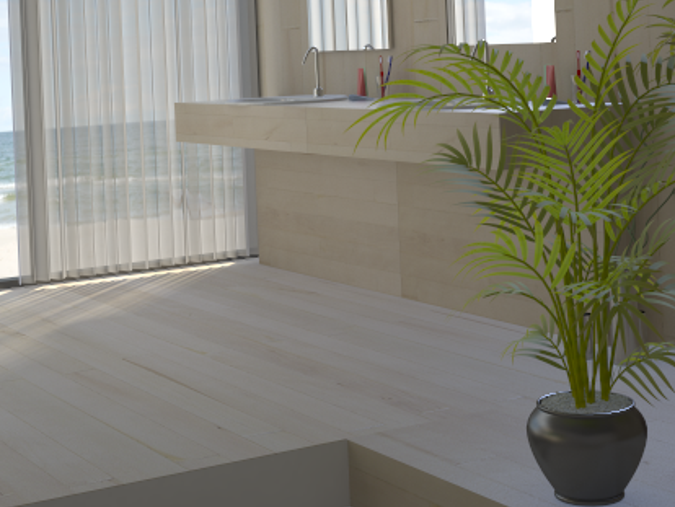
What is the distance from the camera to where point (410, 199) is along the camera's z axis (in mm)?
5637

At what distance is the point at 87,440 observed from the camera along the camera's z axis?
3877mm

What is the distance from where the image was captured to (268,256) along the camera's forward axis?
6711 millimetres

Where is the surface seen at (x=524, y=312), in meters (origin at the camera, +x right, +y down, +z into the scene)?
(0.65, 0.20, 5.10)

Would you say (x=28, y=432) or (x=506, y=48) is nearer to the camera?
(x=28, y=432)

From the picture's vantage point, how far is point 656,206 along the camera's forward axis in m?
4.65

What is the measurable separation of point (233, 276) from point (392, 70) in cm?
123

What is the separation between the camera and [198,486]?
3583 millimetres

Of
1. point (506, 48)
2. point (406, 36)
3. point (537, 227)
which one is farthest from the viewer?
point (406, 36)

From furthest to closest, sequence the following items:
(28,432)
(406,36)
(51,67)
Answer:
(51,67)
(406,36)
(28,432)

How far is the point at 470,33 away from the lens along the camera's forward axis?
5398 mm

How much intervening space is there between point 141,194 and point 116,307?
848mm

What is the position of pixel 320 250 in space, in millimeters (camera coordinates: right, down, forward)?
(-75, -18, 6285)

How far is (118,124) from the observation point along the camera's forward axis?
254 inches

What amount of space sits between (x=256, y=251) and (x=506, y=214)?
12.3ft

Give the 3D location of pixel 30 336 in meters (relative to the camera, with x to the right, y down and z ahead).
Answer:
(-1.11, 0.29, 5.30)

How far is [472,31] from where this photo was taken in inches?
212

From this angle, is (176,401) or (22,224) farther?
(22,224)

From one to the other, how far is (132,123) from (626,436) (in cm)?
382

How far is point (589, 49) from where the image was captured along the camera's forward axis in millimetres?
4827

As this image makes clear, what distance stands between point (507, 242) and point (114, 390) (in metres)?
1.79

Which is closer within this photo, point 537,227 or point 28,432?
point 537,227

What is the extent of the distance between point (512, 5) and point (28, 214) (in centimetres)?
237
